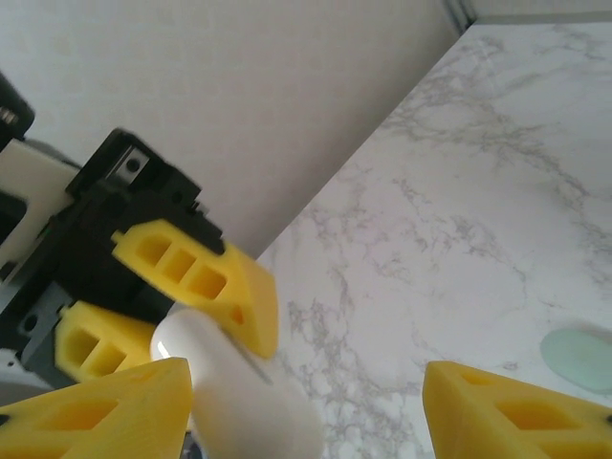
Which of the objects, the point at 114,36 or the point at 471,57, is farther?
the point at 471,57

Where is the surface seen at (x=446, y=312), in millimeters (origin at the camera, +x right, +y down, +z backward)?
(159, 91, -429)

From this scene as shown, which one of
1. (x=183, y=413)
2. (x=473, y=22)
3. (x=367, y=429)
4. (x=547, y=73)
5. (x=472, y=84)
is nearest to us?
(x=183, y=413)

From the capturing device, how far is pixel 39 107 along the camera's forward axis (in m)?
0.544

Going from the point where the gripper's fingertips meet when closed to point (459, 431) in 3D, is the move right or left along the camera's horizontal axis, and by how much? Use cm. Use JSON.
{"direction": "right", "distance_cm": 2.9}

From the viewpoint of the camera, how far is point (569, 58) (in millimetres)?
508

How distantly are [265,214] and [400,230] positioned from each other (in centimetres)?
33.0

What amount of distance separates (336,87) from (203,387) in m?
0.710

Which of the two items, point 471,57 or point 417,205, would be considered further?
point 471,57

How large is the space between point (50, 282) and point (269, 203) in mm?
645

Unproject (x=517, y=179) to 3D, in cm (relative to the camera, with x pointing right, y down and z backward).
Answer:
(26.0, -6.5, -46.0)

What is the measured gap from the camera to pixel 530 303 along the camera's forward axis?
1.230ft

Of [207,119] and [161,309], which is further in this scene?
[207,119]

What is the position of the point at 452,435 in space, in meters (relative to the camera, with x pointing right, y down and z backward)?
(0.030, 0.041, -0.076)

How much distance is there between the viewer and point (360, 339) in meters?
0.486

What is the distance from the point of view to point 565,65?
1.661 ft

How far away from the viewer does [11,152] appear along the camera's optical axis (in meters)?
0.125

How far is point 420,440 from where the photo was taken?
37.3 cm

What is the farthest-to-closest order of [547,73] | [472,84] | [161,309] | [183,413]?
[472,84]
[547,73]
[161,309]
[183,413]

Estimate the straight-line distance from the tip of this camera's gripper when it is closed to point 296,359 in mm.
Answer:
468

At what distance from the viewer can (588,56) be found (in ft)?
1.606

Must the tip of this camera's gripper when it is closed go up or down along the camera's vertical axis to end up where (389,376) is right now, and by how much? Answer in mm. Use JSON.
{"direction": "down", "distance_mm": 129}

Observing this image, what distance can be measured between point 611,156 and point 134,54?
63.5cm

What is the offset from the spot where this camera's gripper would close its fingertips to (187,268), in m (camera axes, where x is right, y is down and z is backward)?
(-0.041, -0.023, -0.037)

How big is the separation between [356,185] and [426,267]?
23.7cm

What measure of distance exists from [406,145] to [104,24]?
491mm

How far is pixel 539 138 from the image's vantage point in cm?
47.2
